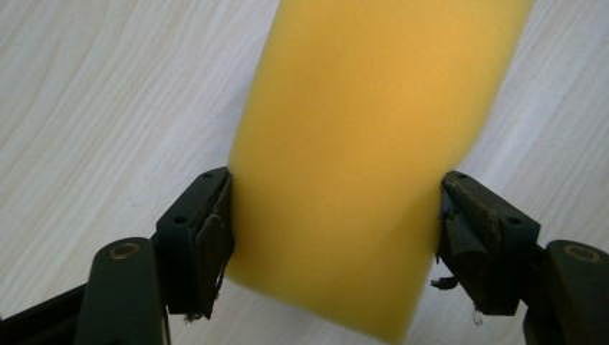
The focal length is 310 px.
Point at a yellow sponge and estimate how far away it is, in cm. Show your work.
Position in the image: (379, 75)
Opposite edges: (251, 91), (450, 167)
Span in the image = sqrt((450 - 251)^2 + (167 - 91)^2) = 213 px
True span: about 6.8 cm
Distance from the camera = focal length * true span / span in the image = 310 * 6.8 / 213 = 9.9 cm
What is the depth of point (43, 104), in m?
0.192
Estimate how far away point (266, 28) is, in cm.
18.0
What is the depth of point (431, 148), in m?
0.092
